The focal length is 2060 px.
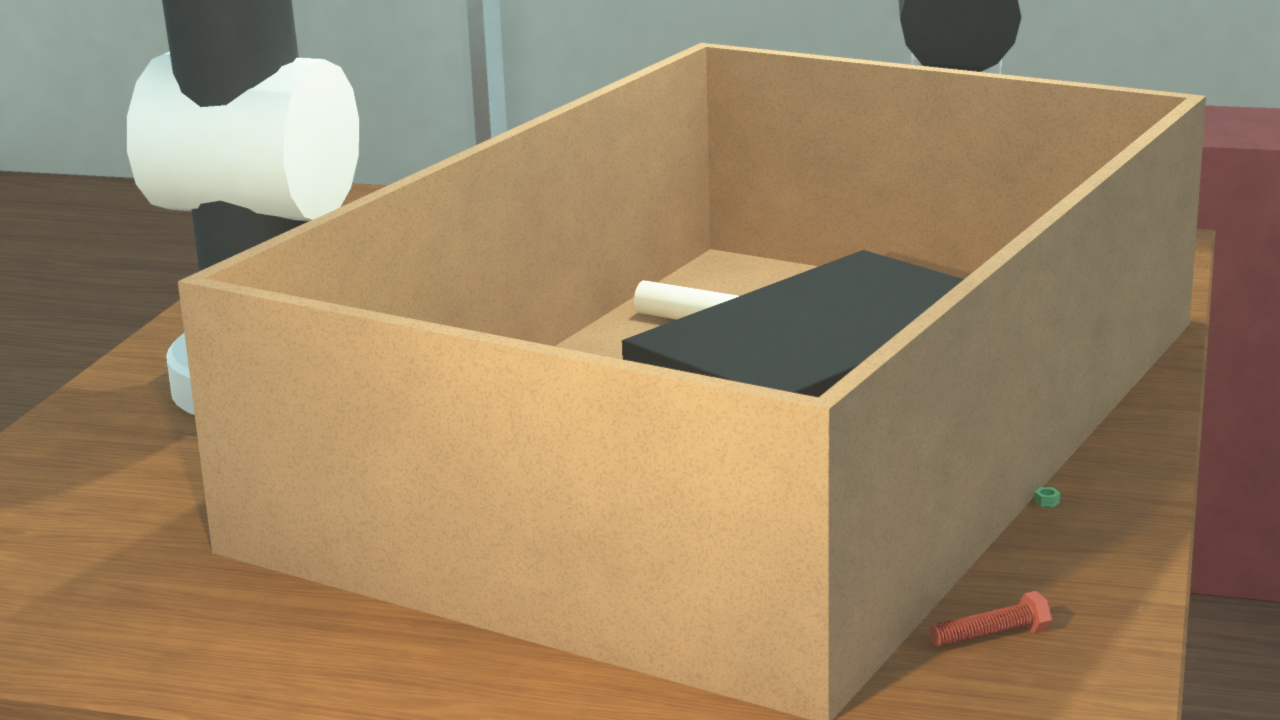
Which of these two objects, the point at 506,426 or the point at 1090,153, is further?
the point at 1090,153

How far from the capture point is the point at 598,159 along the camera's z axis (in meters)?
1.493

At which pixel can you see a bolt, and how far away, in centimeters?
(995, 621), 107.9 centimeters

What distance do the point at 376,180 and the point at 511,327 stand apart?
11.423 feet

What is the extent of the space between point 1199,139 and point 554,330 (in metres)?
0.472

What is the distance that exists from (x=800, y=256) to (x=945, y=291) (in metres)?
0.232

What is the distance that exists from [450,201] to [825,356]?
10.38 inches

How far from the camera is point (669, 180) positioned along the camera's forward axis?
159.0 centimetres

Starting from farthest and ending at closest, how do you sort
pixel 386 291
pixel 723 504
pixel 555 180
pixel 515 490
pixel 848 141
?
pixel 848 141
pixel 555 180
pixel 386 291
pixel 515 490
pixel 723 504

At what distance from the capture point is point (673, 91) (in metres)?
1.572

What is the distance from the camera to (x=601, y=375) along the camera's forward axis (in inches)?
39.89

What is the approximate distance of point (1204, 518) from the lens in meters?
2.891

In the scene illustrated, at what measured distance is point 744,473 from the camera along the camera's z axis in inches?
38.94

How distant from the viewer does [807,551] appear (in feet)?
3.234

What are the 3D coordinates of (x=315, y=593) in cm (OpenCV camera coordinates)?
(-18.3, 13.1, 115.9)

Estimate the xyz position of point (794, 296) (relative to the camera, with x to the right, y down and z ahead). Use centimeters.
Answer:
(10.6, -4.4, 141.5)

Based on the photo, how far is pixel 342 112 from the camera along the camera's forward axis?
4.510 feet

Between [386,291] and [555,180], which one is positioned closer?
[386,291]
